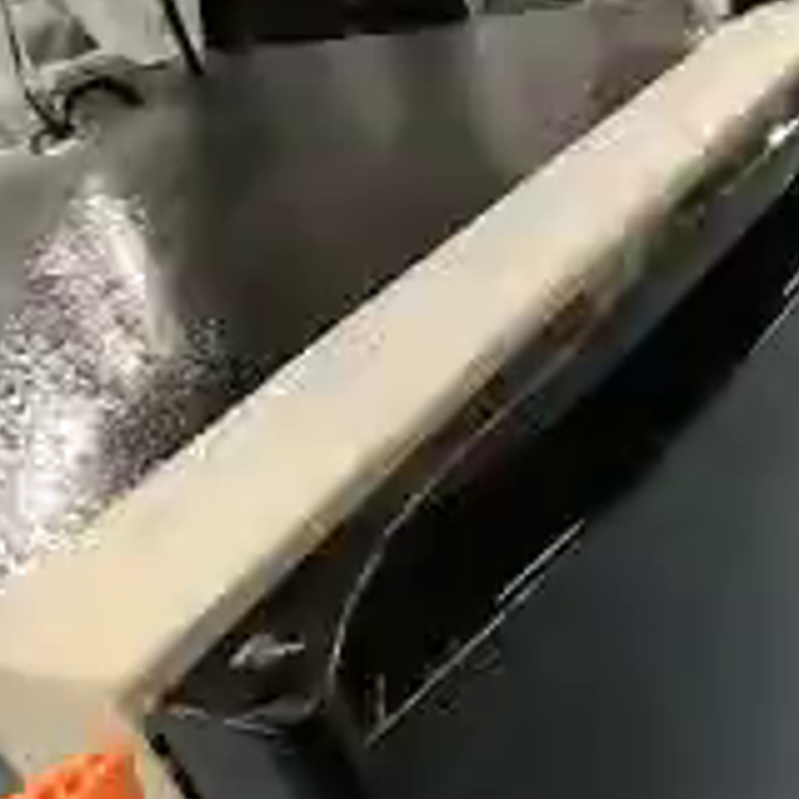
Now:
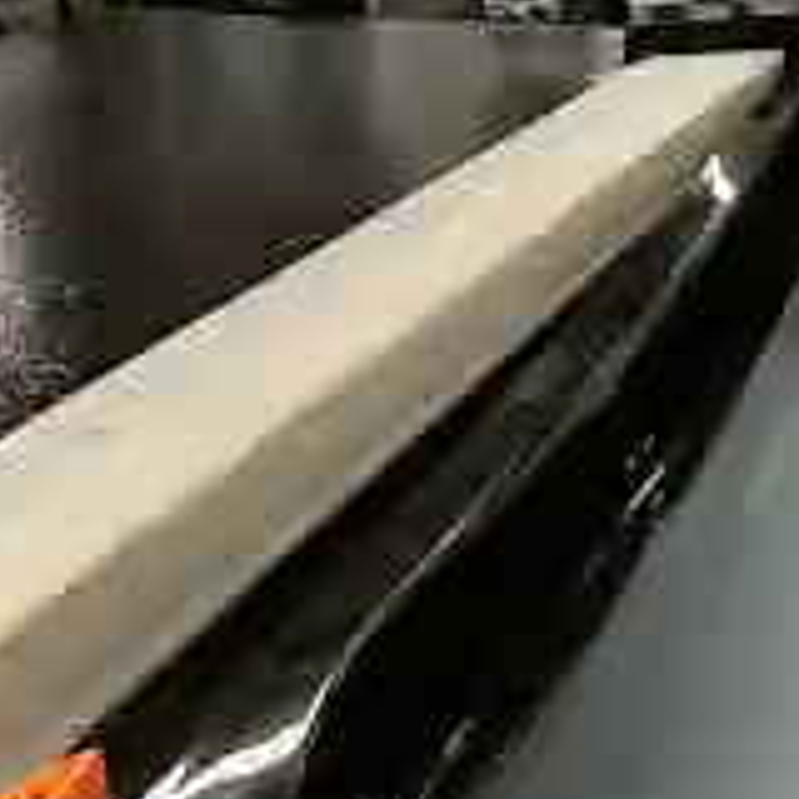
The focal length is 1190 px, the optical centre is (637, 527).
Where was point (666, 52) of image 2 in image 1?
[765, 0]
